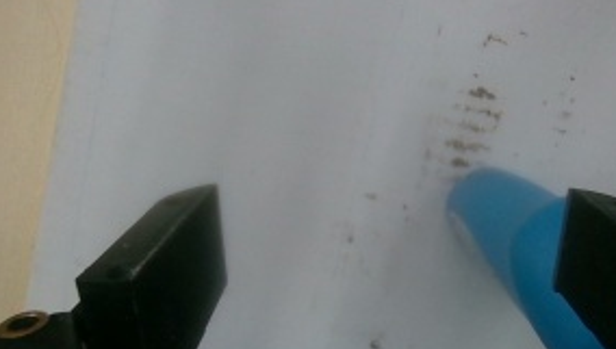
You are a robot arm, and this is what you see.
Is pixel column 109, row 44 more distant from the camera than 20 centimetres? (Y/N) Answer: Y.
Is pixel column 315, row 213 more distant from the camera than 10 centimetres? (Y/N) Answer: Y.
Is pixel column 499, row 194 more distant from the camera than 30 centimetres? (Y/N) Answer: N.
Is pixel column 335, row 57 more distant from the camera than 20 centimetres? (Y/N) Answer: Y.
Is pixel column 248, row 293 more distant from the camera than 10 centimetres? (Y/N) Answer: Y.
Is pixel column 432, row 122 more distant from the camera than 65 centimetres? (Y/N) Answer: N.
